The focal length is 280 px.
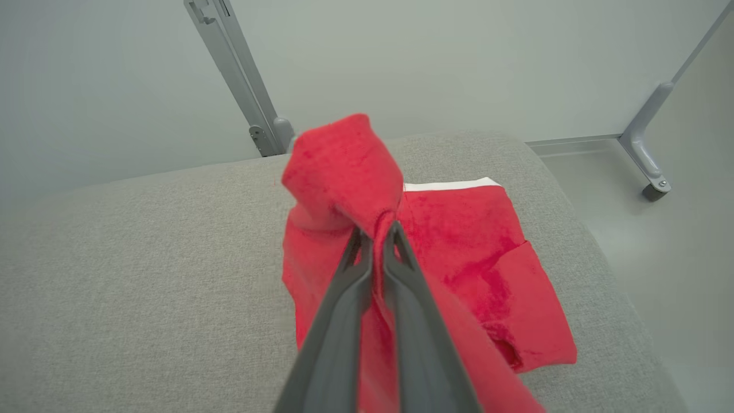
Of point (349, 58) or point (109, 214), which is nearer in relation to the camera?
point (109, 214)

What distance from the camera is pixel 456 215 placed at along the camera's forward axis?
0.279 m

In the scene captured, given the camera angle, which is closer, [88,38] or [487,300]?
[487,300]

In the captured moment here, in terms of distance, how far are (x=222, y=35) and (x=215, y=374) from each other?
1.671 feet

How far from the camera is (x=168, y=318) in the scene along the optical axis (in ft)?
0.916

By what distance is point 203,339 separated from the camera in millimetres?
266

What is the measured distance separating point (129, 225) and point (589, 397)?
527mm

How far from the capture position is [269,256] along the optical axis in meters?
0.312

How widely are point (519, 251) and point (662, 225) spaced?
30.63 inches

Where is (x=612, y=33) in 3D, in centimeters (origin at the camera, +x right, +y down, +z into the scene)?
(49.1, -34.0, 53.4)

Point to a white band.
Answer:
[453, 186]

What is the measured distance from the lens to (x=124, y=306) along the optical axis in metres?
0.289

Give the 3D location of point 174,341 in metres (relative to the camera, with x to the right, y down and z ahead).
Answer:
(-0.185, 0.132, 0.267)

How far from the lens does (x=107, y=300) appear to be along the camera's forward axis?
0.293 meters

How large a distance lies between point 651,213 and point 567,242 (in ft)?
2.317

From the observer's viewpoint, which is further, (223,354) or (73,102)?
(73,102)

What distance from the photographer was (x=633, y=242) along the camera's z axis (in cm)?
70.2

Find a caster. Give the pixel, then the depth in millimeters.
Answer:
(654, 193), 755 millimeters

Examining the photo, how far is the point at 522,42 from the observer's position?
1.763 ft
